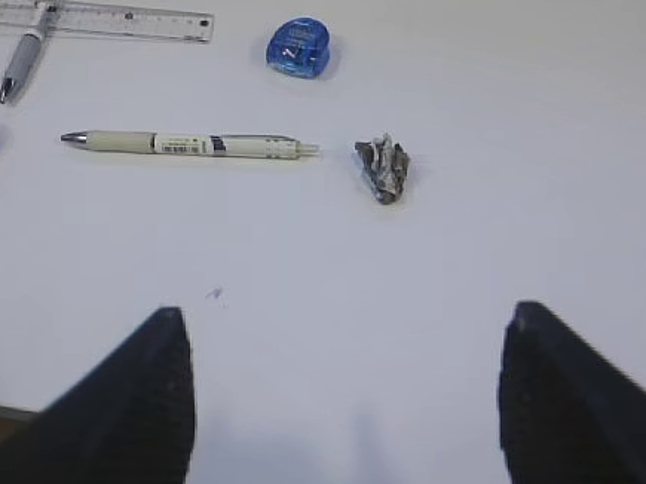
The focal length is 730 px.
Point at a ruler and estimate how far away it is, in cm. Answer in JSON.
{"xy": [12, 11], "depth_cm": 49.8}
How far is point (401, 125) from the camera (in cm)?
43.9
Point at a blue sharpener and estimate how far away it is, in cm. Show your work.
Pixel: (299, 52)
Edge pixels: (268, 48), (328, 48)
Size in the image = 328 - 268 = 60 px
Physical size ~ 3.8 cm
Distance from the camera = focal length * physical size / size in the image = 730 * 3.8 / 60 = 46.2 cm
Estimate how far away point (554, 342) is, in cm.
10.1
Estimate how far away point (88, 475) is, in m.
0.076
